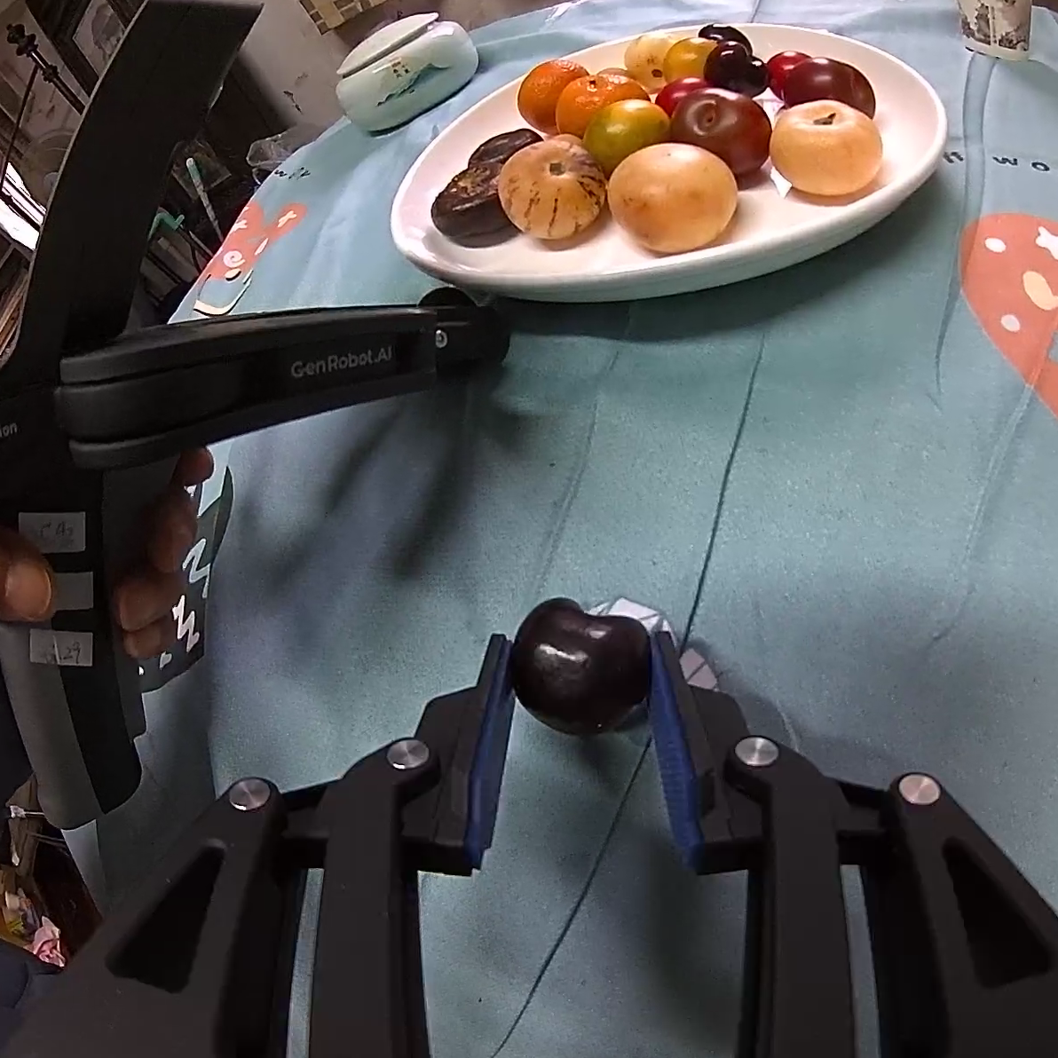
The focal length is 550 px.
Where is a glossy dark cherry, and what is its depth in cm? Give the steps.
Location: (579, 674)
Opposite edges: (563, 732), (597, 614)
Apparent size = sqrt((597 - 563)**2 + (732 - 614)**2) = 123 px
Physical size ~ 2.7 cm
Distance = focal length * physical size / apparent size = 550 * 2.7 / 123 = 12.1 cm
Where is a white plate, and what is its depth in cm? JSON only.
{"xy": [636, 284], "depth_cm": 14.6}
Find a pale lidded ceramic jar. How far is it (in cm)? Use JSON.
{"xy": [406, 80], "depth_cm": 33.6}
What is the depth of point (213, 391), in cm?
7.6
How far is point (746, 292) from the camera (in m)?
0.167
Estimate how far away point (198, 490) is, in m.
0.239
